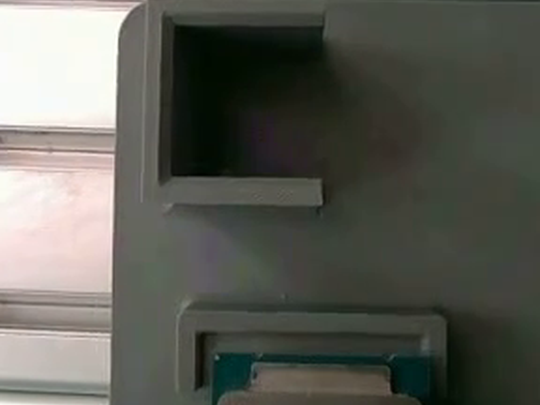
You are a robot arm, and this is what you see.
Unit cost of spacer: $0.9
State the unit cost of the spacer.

$0.9

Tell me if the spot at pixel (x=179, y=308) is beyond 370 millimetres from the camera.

nope

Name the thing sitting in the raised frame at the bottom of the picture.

A teal board with a metallic part

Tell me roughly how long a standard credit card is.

A standard credit card is about 8.56 cm long.

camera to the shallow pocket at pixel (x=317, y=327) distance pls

Seen from the camera, the shallow pocket at pixel (x=317, y=327) lies at a depth of 164 millimetres.

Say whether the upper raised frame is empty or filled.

The upper frame looks empty.

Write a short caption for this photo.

Grey plate with two raised-edge holders

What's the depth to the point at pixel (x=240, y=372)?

The z-distance from the camera to the point at pixel (x=240, y=372) is 157 millimetres.

